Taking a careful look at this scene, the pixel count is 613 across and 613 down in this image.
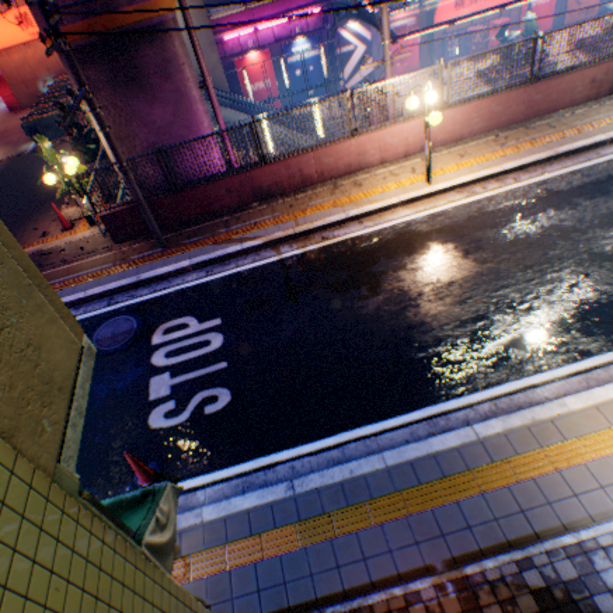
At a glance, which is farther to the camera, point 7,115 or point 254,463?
point 7,115

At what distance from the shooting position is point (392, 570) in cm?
563

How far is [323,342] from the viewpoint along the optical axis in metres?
8.75

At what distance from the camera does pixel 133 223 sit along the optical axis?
12.2 meters

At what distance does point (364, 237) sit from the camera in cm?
1092

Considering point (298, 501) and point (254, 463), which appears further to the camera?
point (254, 463)

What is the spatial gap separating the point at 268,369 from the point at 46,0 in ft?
26.2

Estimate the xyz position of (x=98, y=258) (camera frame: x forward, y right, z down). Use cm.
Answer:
(1222, -582, -134)

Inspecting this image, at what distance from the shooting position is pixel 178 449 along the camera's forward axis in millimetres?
7633

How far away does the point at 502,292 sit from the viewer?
882 cm

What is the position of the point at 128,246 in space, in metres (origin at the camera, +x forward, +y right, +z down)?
(12.37, -5.04, -1.71)

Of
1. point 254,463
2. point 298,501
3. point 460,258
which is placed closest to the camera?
point 298,501

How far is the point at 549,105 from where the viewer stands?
12.8 meters

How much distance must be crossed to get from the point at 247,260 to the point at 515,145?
783 centimetres

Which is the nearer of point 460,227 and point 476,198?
point 460,227

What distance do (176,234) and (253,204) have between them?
7.67ft

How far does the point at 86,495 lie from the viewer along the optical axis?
2.61m

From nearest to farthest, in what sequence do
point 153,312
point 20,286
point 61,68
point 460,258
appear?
point 20,286, point 460,258, point 153,312, point 61,68

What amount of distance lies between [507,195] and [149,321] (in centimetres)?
903

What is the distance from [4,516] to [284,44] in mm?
34690

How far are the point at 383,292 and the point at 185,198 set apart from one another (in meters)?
6.17

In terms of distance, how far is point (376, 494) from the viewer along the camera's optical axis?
6313 mm

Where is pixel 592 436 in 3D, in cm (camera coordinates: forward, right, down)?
(636, 387, 176)
